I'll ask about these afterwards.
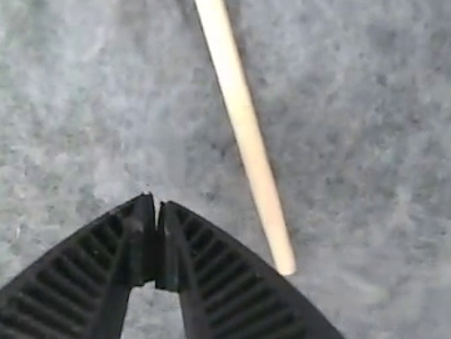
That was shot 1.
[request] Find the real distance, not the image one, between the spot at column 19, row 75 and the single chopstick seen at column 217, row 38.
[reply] about 4.5 cm
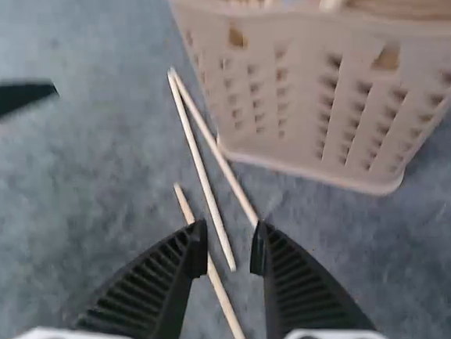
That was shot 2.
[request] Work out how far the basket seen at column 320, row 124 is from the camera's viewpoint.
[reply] about 21.9 cm
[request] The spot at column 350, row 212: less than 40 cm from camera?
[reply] yes
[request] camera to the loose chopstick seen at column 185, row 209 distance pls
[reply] about 28.0 cm
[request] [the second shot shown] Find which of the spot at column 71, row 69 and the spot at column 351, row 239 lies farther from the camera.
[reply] the spot at column 71, row 69
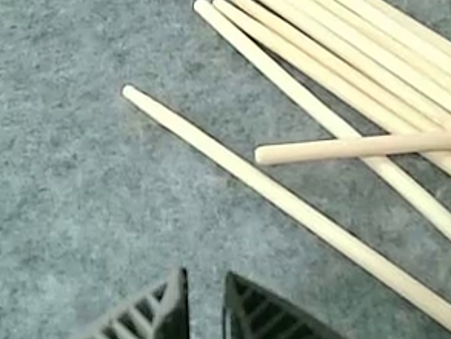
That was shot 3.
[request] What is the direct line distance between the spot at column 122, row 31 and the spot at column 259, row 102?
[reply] about 5.8 cm
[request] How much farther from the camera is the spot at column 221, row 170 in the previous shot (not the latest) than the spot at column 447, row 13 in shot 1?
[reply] 16.7 cm
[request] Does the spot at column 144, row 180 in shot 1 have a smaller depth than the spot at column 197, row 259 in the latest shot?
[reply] yes
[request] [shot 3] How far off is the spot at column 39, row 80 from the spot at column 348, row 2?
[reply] about 10.6 cm
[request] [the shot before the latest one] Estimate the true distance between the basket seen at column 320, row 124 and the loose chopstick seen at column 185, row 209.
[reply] about 12.5 cm
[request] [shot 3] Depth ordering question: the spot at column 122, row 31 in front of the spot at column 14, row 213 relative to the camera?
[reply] no
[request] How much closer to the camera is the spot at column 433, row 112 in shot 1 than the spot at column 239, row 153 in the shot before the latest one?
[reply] 16.3 cm
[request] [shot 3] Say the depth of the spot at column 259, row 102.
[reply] about 21.6 cm
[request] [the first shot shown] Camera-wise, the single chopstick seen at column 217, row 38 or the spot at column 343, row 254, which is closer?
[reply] the single chopstick seen at column 217, row 38
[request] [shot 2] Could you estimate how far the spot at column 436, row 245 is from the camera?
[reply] about 23.7 cm
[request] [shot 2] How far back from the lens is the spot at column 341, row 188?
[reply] about 26.6 cm
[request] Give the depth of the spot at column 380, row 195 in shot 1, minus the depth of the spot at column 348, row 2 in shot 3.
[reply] -9.1 cm
